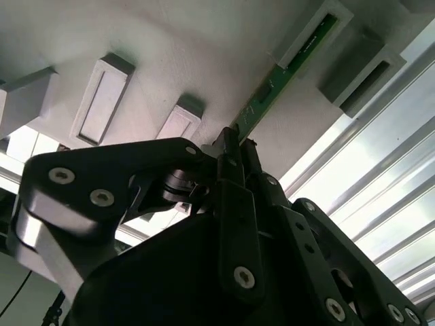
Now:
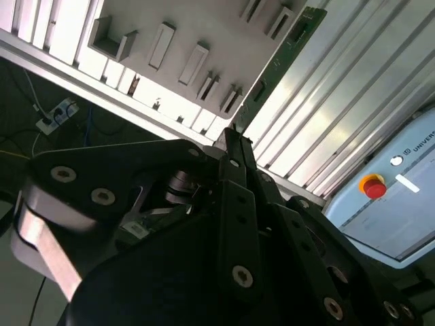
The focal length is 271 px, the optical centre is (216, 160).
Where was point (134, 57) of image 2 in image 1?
[53, 117]
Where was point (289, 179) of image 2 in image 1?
hidden
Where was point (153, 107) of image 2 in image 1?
hidden
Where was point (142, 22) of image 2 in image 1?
[62, 52]
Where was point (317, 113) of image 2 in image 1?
[387, 221]
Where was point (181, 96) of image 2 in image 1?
hidden
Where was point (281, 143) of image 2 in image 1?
hidden
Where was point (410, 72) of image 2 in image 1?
out of view
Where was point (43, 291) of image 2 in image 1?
out of view
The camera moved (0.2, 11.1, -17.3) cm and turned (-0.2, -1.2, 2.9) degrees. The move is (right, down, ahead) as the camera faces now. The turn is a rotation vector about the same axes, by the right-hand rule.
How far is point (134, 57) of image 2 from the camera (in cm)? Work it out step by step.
Same point in image 1: (53, 117)
Lens distortion: small
Corrected for the turn = (53, 117) rotated by (0.2, 1.2, -2.9) degrees = (59, 125)
Disparity in x = 59 - 134 = -75 px
Pixels from centre = 59 - 216 = -157 px
Depth = (focal length × move right - pixels from centre × move ahead) / disparity = (271 × 0.2 - (-157) × (-17.3)) / (-75) = (54.2 - 2716.1) / (-75) = -2661.9 / (-75) = 35.5 cm
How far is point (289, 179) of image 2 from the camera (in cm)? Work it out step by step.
Same point in image 1: hidden, so can't triangulate
Depth by eye ≈ 45.7 cm
